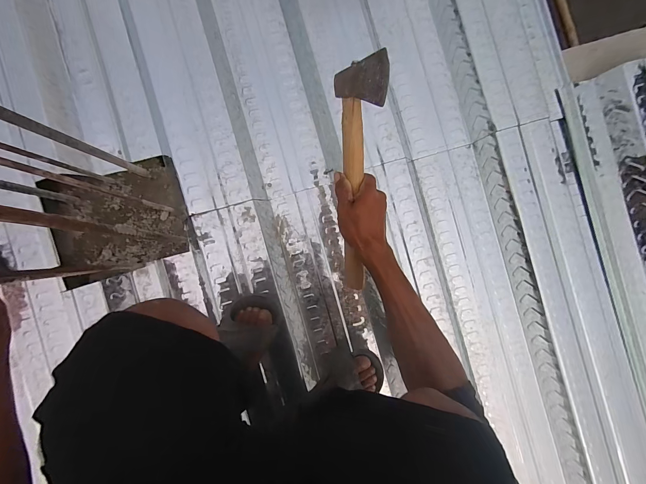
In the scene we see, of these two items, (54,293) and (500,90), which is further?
(500,90)

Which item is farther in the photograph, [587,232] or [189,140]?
[587,232]

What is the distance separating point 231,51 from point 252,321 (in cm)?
58.1

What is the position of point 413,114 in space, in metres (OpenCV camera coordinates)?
(0.205, -0.290, 0.663)

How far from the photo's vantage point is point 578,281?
634 millimetres

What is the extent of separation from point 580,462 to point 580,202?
1.900 feet

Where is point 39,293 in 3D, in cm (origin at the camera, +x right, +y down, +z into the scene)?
(-53.8, 9.7, 55.6)

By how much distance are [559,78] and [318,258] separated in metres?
0.696

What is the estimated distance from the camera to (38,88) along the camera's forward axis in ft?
1.795

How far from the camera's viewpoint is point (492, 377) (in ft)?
2.187

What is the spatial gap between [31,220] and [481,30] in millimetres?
821

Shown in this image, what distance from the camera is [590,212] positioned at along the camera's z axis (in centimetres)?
68.6

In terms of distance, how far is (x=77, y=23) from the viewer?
1.991 feet

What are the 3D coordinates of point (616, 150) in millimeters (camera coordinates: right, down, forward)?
(688, -215, 685)

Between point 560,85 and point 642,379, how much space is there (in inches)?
28.01

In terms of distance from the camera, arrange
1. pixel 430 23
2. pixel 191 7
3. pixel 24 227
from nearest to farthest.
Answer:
pixel 24 227 → pixel 191 7 → pixel 430 23

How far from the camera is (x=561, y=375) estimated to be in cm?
63.1

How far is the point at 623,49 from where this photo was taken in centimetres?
71.3

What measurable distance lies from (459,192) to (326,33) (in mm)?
448

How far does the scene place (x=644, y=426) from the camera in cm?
67.9

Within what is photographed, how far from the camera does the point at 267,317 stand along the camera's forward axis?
555 millimetres

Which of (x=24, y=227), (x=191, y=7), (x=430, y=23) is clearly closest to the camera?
(x=24, y=227)
